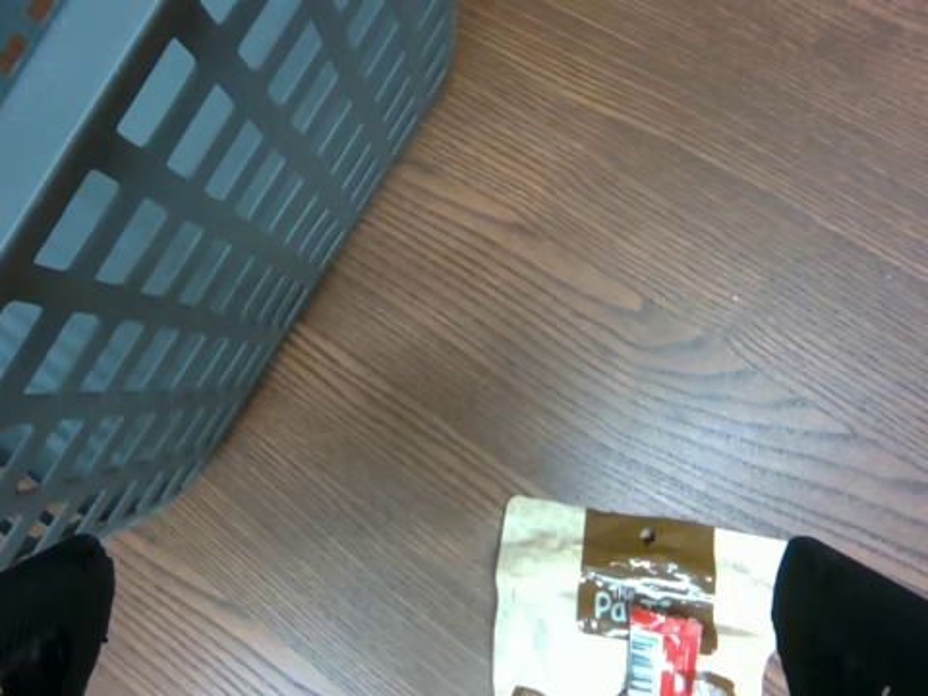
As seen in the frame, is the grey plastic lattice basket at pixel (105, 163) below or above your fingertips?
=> In the frame, the grey plastic lattice basket at pixel (105, 163) is above the fingertips.
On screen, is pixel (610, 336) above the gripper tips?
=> Yes.
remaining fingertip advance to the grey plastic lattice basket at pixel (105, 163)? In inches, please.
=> About 3.0in along the axis.
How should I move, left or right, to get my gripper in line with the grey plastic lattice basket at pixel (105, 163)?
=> Pretty sure it's left.
